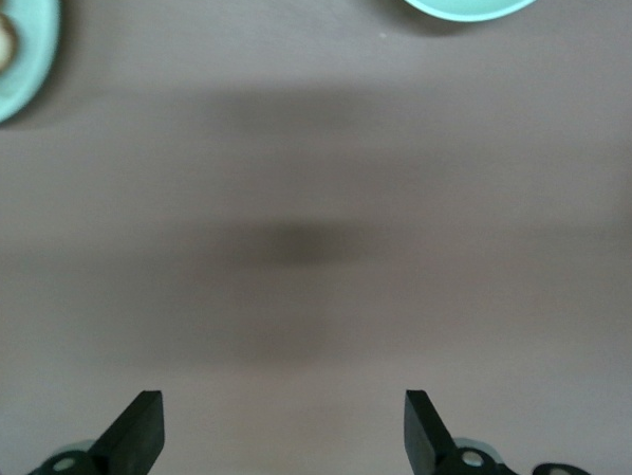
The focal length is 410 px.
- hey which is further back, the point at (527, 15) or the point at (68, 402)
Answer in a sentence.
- The point at (68, 402) is more distant.
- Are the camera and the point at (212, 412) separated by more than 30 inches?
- no
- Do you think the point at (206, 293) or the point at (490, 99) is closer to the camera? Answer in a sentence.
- The point at (490, 99) is closer to the camera.
